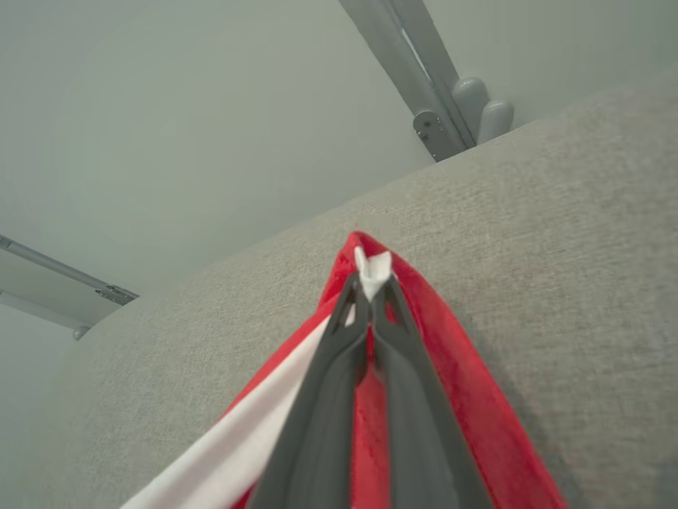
Q1. Find the distance between pixel (449, 100) and the camera. Answer in cm. Format: JSON
A1. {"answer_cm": 41.9}

Q2. Figure out the depth difference between pixel (388, 158) and the closer pixel (455, 21)
Answer in cm. Format: JSON
A2. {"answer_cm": 15.5}

Q3. Depth comparison between pixel (383, 133) and pixel (442, 73): which is farther? Format: JSON
A3. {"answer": "pixel (383, 133)"}

